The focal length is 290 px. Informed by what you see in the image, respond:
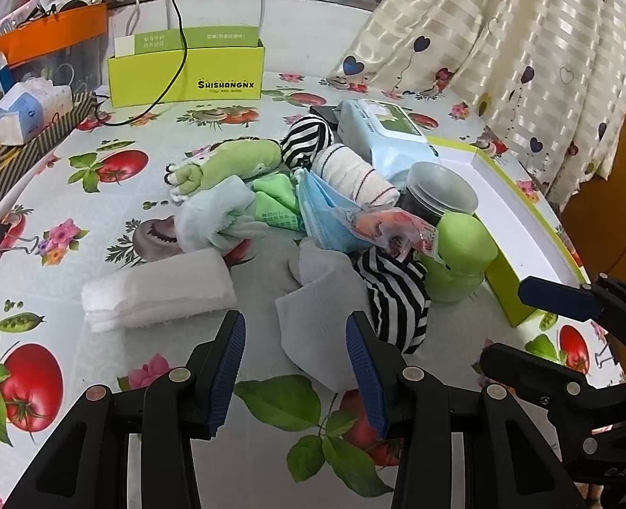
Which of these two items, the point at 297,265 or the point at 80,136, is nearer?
the point at 297,265

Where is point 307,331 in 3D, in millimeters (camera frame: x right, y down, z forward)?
(-3, 43, 158)

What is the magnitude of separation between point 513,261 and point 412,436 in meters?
0.301

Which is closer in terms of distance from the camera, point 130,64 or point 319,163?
point 319,163

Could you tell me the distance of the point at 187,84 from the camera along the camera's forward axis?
1.262 feet

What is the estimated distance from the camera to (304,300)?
16.0 centimetres

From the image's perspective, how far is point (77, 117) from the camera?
1.024 ft

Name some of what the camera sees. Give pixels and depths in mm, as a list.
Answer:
- black-and-white striped cloth [399, 301]: 167 mm
- lime box [187, 75]: 373 mm
- grey sock [319, 311]: 158 mm
- green plush [224, 165]: 210 mm
- blue mask packet [328, 216]: 216 mm
- folded white towel [163, 292]: 158 mm

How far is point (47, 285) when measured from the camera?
159 millimetres

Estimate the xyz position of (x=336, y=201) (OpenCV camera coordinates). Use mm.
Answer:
(19, -42, 228)

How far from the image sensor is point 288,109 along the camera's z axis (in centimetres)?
42.9

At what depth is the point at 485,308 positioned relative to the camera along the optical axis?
227 millimetres

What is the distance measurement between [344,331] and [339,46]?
2.058 ft

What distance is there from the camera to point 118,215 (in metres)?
0.220

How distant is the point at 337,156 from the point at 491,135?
427 mm

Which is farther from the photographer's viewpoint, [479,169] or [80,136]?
[479,169]

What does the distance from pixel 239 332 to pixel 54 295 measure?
0.578ft

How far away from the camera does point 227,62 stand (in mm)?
375
